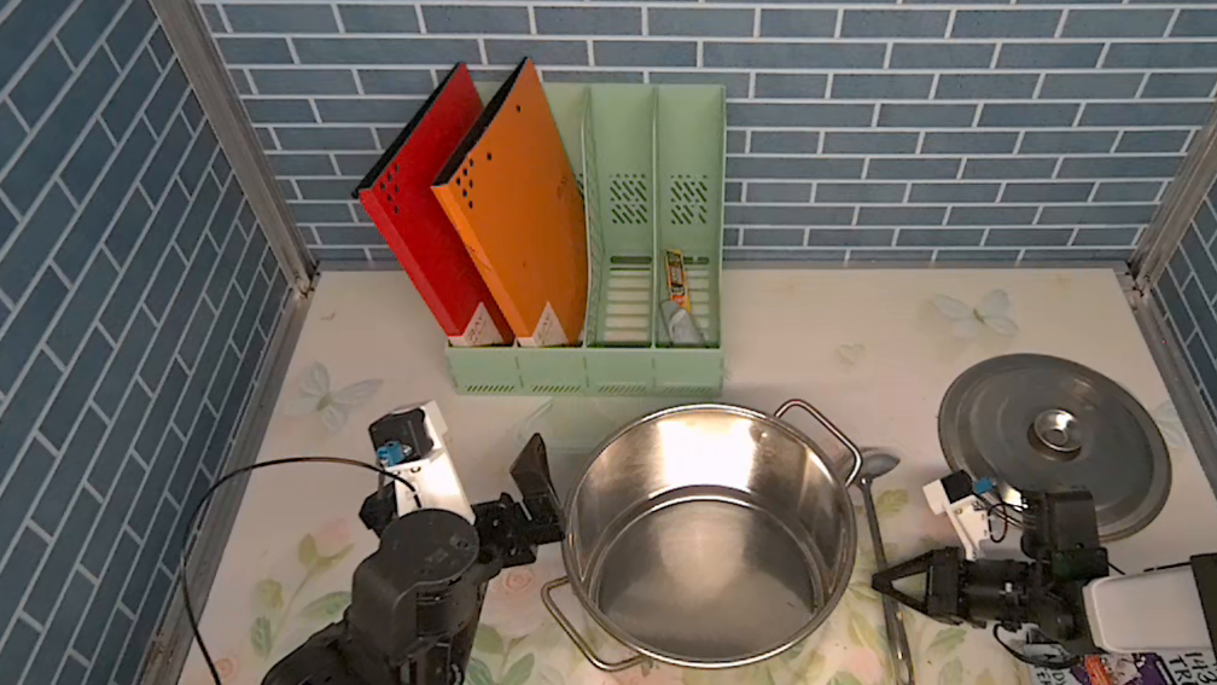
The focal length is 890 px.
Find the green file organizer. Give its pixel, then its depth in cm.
(654, 166), 112.5 cm
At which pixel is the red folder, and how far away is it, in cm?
(400, 187), 90.6 cm
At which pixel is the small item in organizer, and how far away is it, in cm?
(683, 324), 114.7 cm
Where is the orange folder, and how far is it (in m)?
(513, 195), 0.909 m
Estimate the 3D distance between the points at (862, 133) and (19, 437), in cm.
91.6
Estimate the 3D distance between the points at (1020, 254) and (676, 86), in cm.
56.5
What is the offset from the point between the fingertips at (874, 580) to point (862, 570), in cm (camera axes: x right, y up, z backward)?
-0.7, 0.2, -2.9
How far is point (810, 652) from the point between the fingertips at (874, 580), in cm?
10.9
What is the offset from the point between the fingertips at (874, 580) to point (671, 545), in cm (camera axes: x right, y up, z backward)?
-20.9, 2.9, -3.2
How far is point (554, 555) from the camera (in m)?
0.78
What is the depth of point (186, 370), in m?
0.99
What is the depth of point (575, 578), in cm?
76.2
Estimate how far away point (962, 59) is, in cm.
102.8
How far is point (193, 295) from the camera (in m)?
1.00
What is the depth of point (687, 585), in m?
0.94
